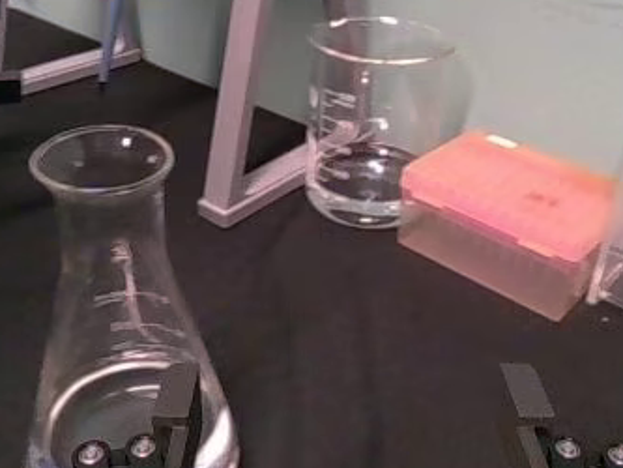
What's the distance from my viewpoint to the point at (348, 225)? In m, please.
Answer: Around 0.485 metres.
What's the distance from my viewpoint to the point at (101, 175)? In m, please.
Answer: Around 0.255 metres.
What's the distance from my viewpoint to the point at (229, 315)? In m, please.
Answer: Around 0.408 metres.
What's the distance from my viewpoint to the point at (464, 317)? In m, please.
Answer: Around 0.414 metres.
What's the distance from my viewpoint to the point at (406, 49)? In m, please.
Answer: Around 0.484 metres.
